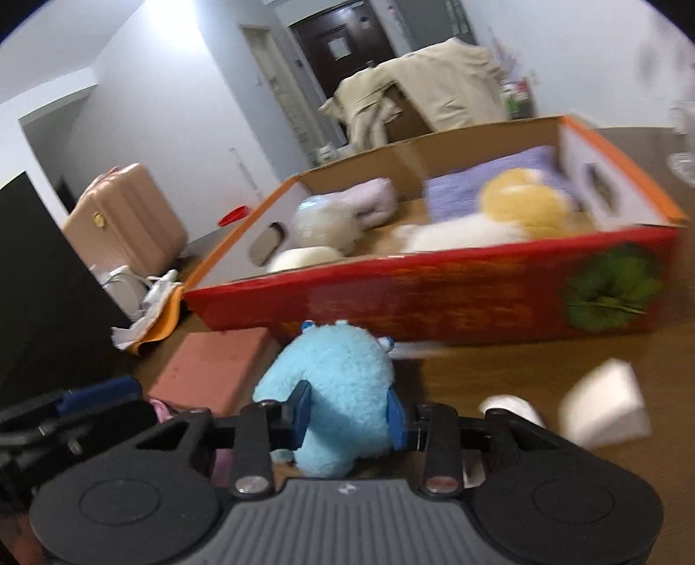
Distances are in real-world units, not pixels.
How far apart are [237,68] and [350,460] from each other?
313.9 centimetres

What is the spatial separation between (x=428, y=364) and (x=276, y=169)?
2810mm

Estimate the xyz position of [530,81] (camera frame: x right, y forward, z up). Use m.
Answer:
(0.946, 1.168, 1.217)

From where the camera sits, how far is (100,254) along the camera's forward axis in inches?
18.66

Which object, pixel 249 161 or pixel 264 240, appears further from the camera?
pixel 249 161

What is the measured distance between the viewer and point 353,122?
869mm

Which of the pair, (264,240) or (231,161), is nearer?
(264,240)

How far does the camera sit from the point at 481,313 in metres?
0.156

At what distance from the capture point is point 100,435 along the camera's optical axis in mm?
85

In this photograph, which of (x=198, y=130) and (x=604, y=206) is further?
(x=198, y=130)

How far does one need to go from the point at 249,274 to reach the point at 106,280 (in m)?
0.380

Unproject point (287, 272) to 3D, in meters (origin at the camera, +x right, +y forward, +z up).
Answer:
(-0.036, 0.183, 0.023)

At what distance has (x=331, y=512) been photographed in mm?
47

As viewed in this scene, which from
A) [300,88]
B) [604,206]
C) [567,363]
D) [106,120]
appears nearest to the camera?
[567,363]

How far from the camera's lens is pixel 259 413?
0.297 ft

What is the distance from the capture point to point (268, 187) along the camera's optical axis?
2.643m

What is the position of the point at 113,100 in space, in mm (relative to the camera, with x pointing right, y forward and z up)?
(-2360, 2018, 2119)

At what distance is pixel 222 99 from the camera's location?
81.73 inches

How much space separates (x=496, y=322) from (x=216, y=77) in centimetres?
285.4

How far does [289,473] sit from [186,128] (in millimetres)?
3084

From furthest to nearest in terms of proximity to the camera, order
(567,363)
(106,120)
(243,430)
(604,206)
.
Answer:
(106,120) → (604,206) → (567,363) → (243,430)

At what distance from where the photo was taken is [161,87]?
6.469ft

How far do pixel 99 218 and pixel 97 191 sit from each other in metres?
0.051
